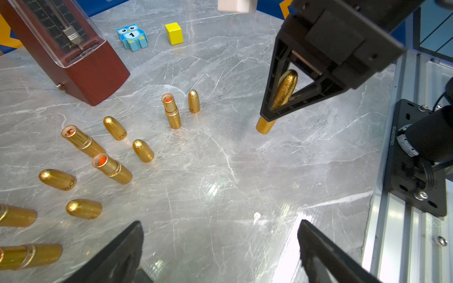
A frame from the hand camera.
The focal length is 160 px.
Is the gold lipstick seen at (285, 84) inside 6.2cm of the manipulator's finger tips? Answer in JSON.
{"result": false}
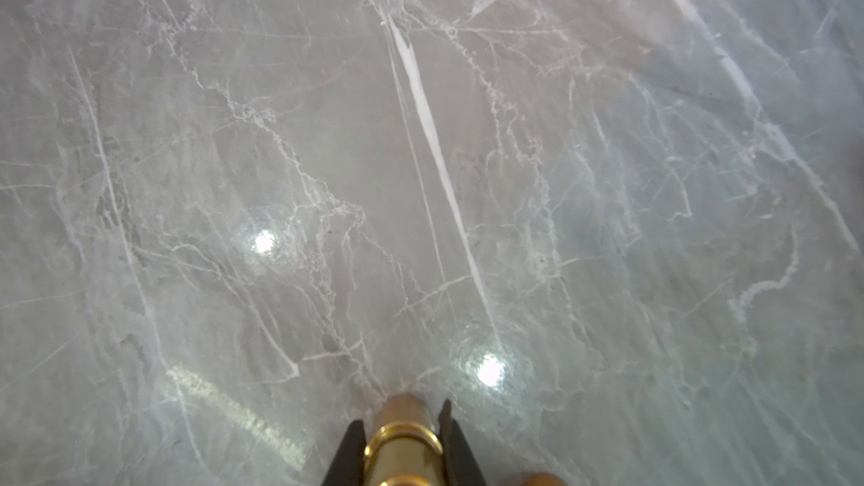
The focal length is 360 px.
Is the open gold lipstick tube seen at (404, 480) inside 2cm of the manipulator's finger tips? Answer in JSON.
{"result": false}
